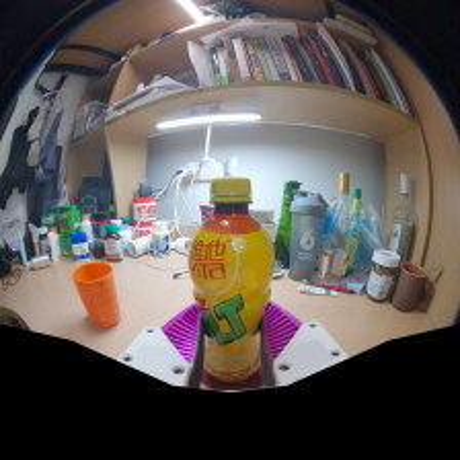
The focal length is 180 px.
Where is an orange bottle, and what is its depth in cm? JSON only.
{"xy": [233, 257], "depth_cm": 9.7}
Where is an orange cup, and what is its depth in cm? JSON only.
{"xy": [95, 282], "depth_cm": 18.3}
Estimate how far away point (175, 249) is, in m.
0.623
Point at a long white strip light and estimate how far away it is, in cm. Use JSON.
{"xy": [218, 118], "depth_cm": 41.8}
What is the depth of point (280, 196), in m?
0.692
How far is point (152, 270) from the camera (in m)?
0.448
